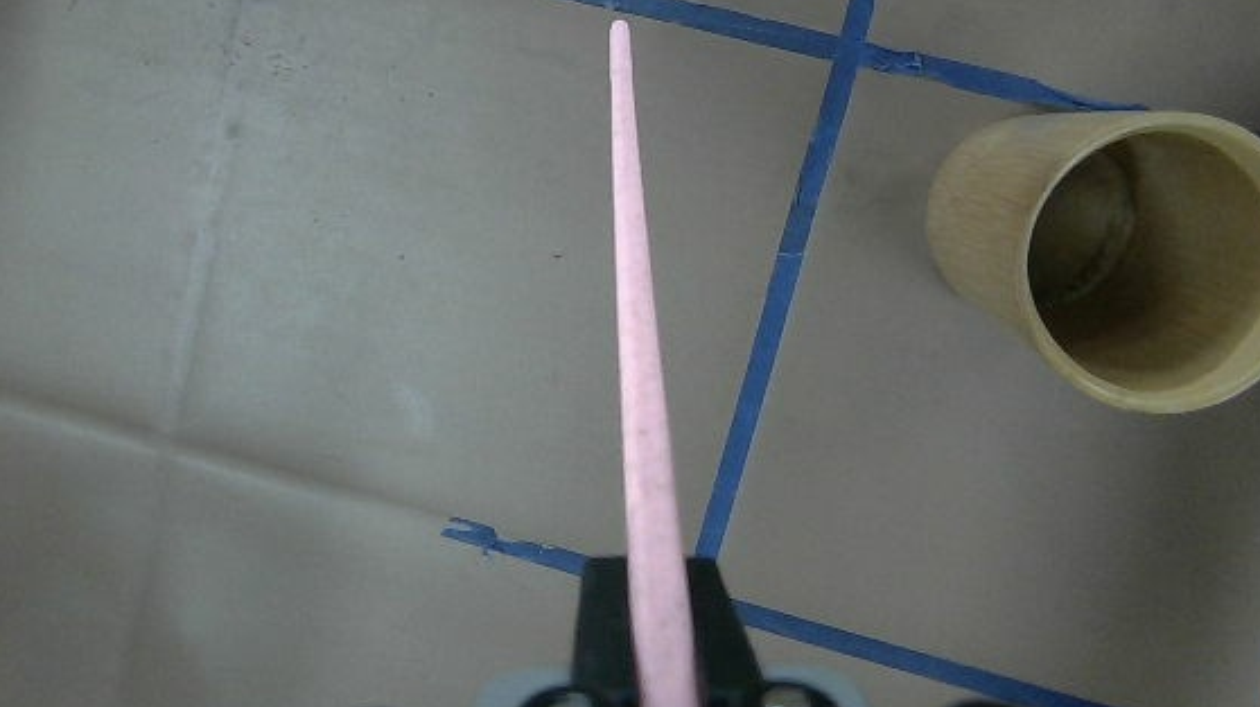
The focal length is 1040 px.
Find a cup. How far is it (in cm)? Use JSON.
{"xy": [1121, 233], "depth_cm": 39.6}
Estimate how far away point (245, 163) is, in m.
0.453
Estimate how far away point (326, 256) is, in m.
0.453
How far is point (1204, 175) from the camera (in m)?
0.324
